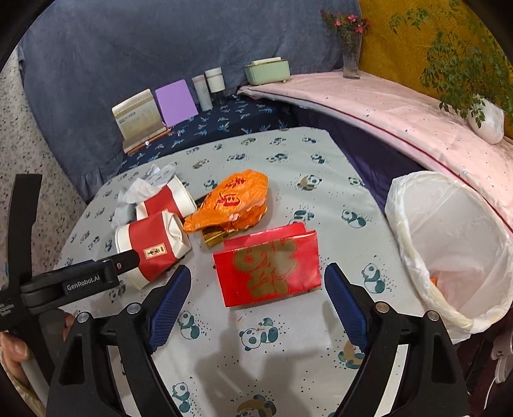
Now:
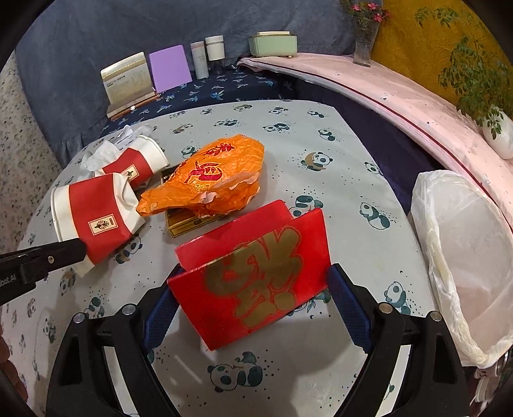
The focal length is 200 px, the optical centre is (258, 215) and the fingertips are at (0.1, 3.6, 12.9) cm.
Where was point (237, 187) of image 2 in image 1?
[251, 209]
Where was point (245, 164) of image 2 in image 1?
[255, 192]
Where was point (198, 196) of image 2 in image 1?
[228, 216]
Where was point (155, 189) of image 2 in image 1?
[194, 214]
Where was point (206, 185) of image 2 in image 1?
[229, 209]
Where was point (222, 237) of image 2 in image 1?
[244, 244]
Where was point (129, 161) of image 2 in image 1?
[166, 197]
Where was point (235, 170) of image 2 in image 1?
[248, 198]
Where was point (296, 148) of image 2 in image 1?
[293, 174]
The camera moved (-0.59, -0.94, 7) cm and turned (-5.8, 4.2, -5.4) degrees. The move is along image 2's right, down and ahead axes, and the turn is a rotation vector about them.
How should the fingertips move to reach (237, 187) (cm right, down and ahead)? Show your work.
Match in image 1: (251, 209)
Lens distortion: small
Without the rotation = (251, 209) rotated by (5.8, -4.2, 5.4) degrees = (238, 187)
Shift in x = 238 - 237 = 1 px, too small to triangulate
Estimated depth ≈ 14.8 cm
Right of the camera = (x - centre x) * depth / focal length = (237 - 258) * 14.8 / 200 = -1.6 cm
Down from the camera = (y - centre y) * depth / focal length = (187 - 215) * 14.8 / 200 = -2.1 cm
From the fingertips = (right, down, depth) - fingertips = (-1.6, -2.1, 14.8) - (0.1, 3.6, 12.9) = (-1.7, -5.7, 1.9) cm
Between the fingers? no
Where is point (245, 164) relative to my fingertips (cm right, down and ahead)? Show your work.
Match in image 1: (255, 192)
Lens distortion: small
Without the rotation = (255, 192) rotated by (5.8, -4.2, 5.4) degrees = (243, 170)
Shift in y = 170 - 164 = 6 px, too small to triangulate
Estimated depth ≈ 16.0 cm
Right of the camera ≈ -1.0 cm
Down from the camera ≈ -4.3 cm
From the fingertips = (right, down, depth) - fingertips = (-1.0, -4.3, 16.0) - (0.1, 3.6, 12.9) = (-1.1, -7.9, 3.1) cm
Between the fingers? no
